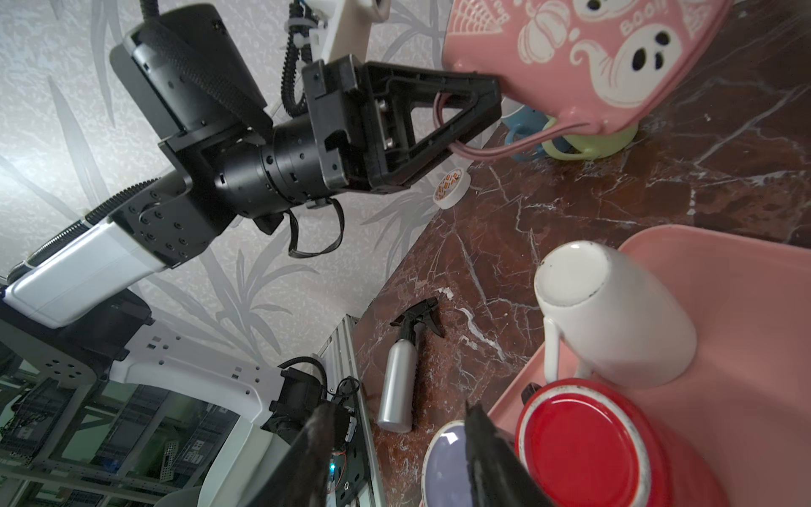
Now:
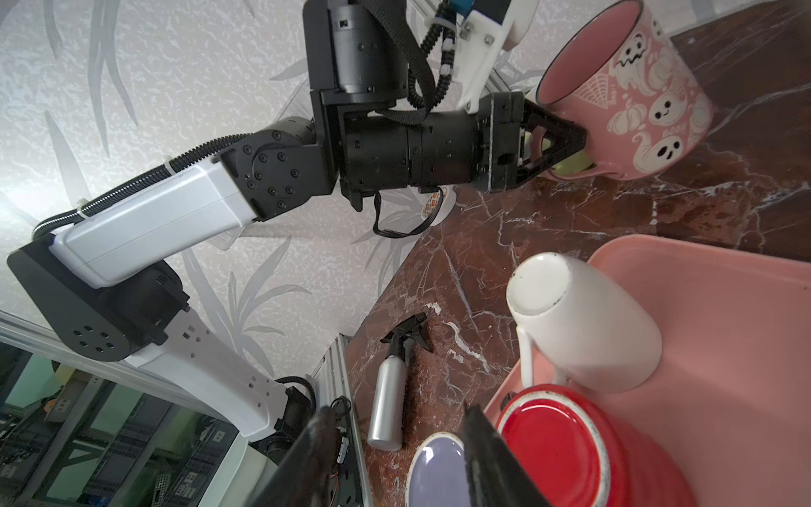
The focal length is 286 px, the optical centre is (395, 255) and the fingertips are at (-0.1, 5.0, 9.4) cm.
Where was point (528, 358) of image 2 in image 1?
[554, 350]
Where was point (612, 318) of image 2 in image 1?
[650, 313]
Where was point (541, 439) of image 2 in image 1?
[571, 434]
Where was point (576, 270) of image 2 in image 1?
[615, 261]
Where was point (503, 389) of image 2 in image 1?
[521, 378]
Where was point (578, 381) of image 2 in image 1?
[603, 375]
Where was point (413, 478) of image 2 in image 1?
[429, 463]
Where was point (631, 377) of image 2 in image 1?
[661, 373]
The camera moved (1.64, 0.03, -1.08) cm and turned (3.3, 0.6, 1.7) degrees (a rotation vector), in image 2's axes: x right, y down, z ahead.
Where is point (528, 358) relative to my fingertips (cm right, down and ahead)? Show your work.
Same point in image 1: (554, 350)
Lens distortion: small
Without the rotation = (554, 350) rotated by (-3.3, -0.6, -1.7) degrees = (556, 363)
Disparity in x = 556 - 528 = 28 px
Pixels from centre = 556 - 395 = 161 px
Depth = (focal length * move right - pixels from centre * move ahead) / disparity = (286 * 1.64 - 161 * (-1.08)) / 28 = (469.04 - (-173.88)) / 28 = 642.92 / 28 = 23.0 cm
Right of the camera ~ 10.8 cm
Down from the camera ~ 7.8 cm
Offset = (right, down, depth) - fingertips = (10.8, 7.8, 23.0) - (-0.1, 5.0, 9.4) = (10.9, 2.8, 13.6) cm
Between the fingers? no
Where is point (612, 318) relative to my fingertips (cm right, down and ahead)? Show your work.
Same point in image 1: (650, 313)
Lens distortion: small
Without the rotation = (650, 313) rotated by (-3.3, -0.6, -1.7) degrees = (650, 322)
Disparity in x = 650 - 612 = 38 px
Pixels from centre = 650 - 395 = 255 px
Depth = (focal length * move right - pixels from centre * move ahead) / disparity = (286 * 1.64 - 255 * (-1.08)) / 38 = (469.04 - (-275.4)) / 38 = 744.44 / 38 = 19.6 cm
Right of the camera ~ 15.0 cm
Down from the camera ~ 4.0 cm
Offset = (right, down, depth) - fingertips = (15.0, 4.0, 19.6) - (-0.1, 5.0, 9.4) = (15.1, -1.0, 10.2) cm
Between the fingers? no
